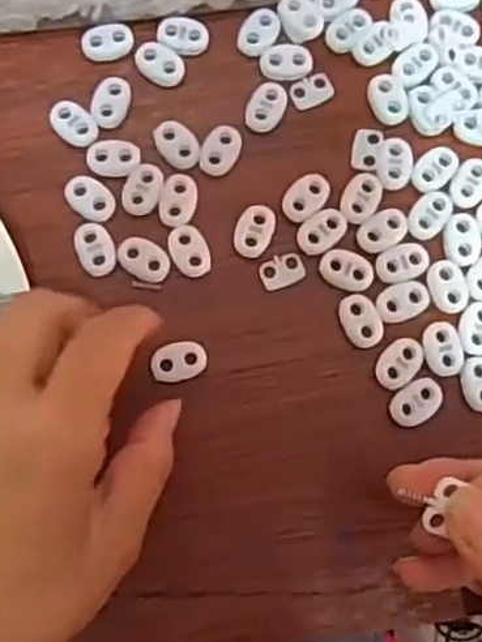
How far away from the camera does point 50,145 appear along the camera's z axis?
325 mm

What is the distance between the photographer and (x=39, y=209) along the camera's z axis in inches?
12.49

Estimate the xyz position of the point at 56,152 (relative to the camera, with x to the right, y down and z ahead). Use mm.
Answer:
(-79, -72, 324)

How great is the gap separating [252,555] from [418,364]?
10.3cm

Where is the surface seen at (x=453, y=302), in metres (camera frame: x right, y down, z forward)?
(0.089, -0.008, 0.324)

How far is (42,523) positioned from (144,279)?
0.132m

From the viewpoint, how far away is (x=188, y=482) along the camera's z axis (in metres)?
0.310

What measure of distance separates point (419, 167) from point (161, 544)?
0.192m

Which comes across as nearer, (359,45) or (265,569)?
(265,569)

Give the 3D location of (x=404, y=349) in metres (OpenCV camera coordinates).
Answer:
(0.067, 0.012, 0.319)

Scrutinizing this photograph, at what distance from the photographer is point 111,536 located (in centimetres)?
24.0

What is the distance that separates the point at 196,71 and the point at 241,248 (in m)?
0.082

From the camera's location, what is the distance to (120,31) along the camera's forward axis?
0.333m

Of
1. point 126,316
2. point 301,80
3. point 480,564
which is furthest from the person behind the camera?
point 301,80

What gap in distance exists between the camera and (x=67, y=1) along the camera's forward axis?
316mm

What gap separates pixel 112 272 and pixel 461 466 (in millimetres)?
156

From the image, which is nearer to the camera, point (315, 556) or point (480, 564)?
point (480, 564)

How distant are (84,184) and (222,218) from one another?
0.198 feet

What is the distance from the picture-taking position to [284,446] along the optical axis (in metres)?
0.315

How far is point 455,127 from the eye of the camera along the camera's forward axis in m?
0.337

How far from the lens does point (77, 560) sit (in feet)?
0.728

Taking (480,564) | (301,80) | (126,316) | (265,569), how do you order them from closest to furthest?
(480,564) → (126,316) → (265,569) → (301,80)
